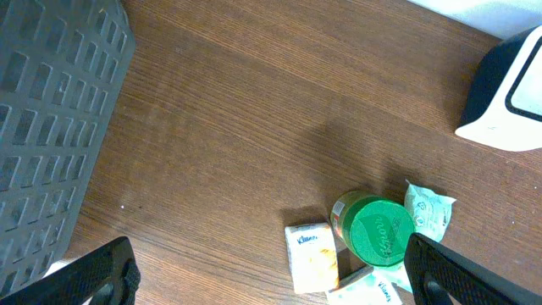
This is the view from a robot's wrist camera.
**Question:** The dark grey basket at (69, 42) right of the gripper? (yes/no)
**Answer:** No.

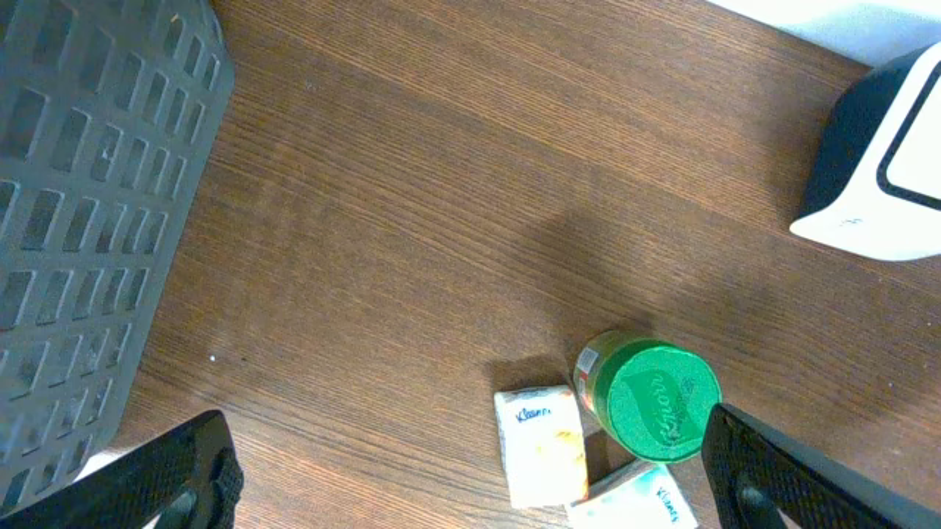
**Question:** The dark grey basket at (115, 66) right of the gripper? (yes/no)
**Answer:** No.

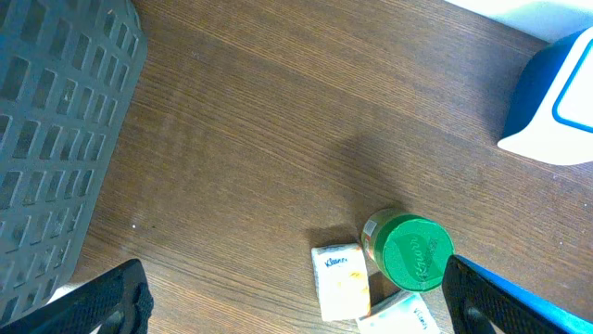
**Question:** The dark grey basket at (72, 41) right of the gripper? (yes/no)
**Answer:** No.

